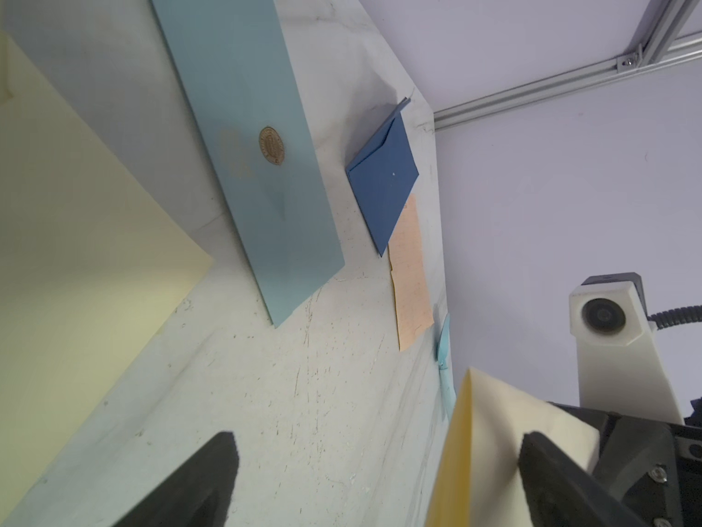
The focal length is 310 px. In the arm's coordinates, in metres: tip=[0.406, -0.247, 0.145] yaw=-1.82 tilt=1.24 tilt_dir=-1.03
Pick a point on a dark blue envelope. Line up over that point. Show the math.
Dark blue envelope: at (383, 172)
Where the gripper would land: (383, 449)
Gap right in the picture: about 0.229 m
Gap up in the picture: about 0.252 m
Picture right, in the arm's axes = (cos(yaw), sin(yaw)) = (cos(-1.82), sin(-1.82)) = (-0.247, -0.969)
Picture up, in the arm's axes = (-sin(yaw), cos(yaw)) = (0.969, -0.247)
Move = gap right * picture right + gap up * picture up = 0.229 * (-0.247, -0.969) + 0.252 * (0.969, -0.247) = (0.188, -0.284) m
New position = tip + move = (0.406, -0.247) + (0.188, -0.284) = (0.594, -0.531) m
Length of the move = sqrt(0.188^2 + (-0.284)^2) = 0.341 m
Lined up before the move (within 0.02 m)? 0.341 >= 0.02, so no
